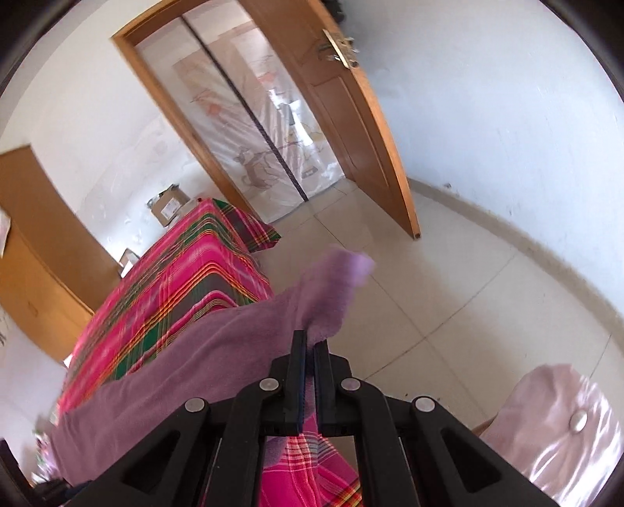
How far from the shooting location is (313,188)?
6.117 ft

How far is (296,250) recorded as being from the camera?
58.92 inches

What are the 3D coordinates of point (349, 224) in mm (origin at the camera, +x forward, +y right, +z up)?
(1407, 240, 292)

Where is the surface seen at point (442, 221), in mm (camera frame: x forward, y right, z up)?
(1050, 670, 260)

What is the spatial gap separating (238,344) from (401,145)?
4.579 feet

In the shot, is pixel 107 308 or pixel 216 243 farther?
pixel 107 308

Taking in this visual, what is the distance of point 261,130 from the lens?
4.895 ft

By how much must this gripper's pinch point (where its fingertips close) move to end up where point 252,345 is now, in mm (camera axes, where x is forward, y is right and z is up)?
(13, -37, -9)

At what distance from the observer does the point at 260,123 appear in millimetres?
1462

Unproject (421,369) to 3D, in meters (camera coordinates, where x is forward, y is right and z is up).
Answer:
(0.687, 0.373, -0.321)

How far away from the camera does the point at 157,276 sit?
1.243ft

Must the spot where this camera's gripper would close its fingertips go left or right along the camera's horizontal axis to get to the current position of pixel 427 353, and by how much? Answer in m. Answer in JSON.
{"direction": "right", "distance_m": 0.401}

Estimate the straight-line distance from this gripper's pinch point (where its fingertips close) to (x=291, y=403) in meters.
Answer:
0.060

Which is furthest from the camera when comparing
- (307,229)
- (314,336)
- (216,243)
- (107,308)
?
(307,229)

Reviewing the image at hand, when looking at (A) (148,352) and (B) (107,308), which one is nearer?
(A) (148,352)

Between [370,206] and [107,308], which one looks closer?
[107,308]

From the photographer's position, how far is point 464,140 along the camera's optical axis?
2.294 ft

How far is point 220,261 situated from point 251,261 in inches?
6.66

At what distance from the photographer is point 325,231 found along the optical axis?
1487mm

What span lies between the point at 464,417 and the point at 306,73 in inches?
66.06

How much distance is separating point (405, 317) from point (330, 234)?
755 mm

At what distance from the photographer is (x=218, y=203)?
2.044 feet

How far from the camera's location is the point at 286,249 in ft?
5.113

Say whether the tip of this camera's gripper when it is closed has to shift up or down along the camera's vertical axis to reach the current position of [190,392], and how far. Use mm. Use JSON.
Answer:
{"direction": "down", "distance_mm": 44}

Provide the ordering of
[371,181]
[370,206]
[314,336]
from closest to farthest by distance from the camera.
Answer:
[314,336] < [371,181] < [370,206]

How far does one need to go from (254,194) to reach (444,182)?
133.0cm

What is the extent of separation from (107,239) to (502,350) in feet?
7.371
